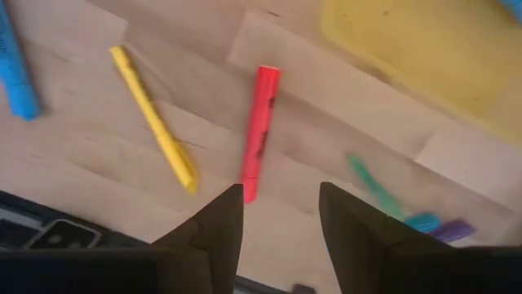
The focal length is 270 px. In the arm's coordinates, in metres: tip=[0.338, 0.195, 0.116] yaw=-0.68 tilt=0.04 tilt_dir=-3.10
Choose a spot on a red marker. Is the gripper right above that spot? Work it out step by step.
Red marker: pixel (260, 133)
Where the gripper would land: (276, 114)
Gap right in the picture ~ -0.013 m
Gap up in the picture ~ -0.012 m
Picture right, in the arm's axes = (cos(yaw), sin(yaw)) = (cos(-0.68), sin(-0.68)) = (0.778, -0.629)
Picture up, in the arm's axes = (-sin(yaw), cos(yaw)) = (0.629, 0.778)
Move = gap right * picture right + gap up * picture up = -0.013 * (0.778, -0.629) + (-0.012) * (0.629, 0.778) = (-0.018, -0.001) m
Target = tip + move = (0.338, 0.195) + (-0.018, -0.001) = (0.320, 0.194) m
Length of the move = sqrt((-0.018)**2 + (-0.001)**2) = 0.018 m
Lined up (within 0.02 m)? 0.018 < 0.02, so yes
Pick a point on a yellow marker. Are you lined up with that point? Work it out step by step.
Yellow marker: pixel (155, 120)
Where the gripper would land: (276, 114)
Gap right in the picture ~ -0.101 m
Gap up in the picture ~ -0.003 m
Picture right, in the arm's axes = (cos(yaw), sin(yaw)) = (cos(-0.68), sin(-0.68)) = (0.778, -0.629)
Picture up, in the arm's axes = (-sin(yaw), cos(yaw)) = (0.629, 0.778)
Move = gap right * picture right + gap up * picture up = -0.101 * (0.778, -0.629) + (-0.003) * (0.629, 0.778) = (-0.080, 0.061) m
Target = tip + move = (0.338, 0.195) + (-0.080, 0.061) = (0.258, 0.256) m
Length of the move = sqrt((-0.080)**2 + 0.061**2) = 0.101 m
Lined up (within 0.02 m)? 0.101 >= 0.02, so no
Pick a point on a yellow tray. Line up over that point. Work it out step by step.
Yellow tray: pixel (424, 49)
Where the gripper would land: (276, 114)
Gap right in the picture ~ 0.116 m
Gap up in the picture ~ 0.052 m
Picture right, in the arm's axes = (cos(yaw), sin(yaw)) = (cos(-0.68), sin(-0.68)) = (0.778, -0.629)
Picture up, in the arm's axes = (-sin(yaw), cos(yaw)) = (0.629, 0.778)
Move = gap right * picture right + gap up * picture up = 0.116 * (0.778, -0.629) + 0.052 * (0.629, 0.778) = (0.123, -0.033) m
Target = tip + move = (0.338, 0.195) + (0.123, -0.033) = (0.461, 0.162) m
Length of the move = sqrt(0.123**2 + (-0.033)**2) = 0.127 m
Lined up before moving (within 0.02 m)? 0.127 >= 0.02, so no
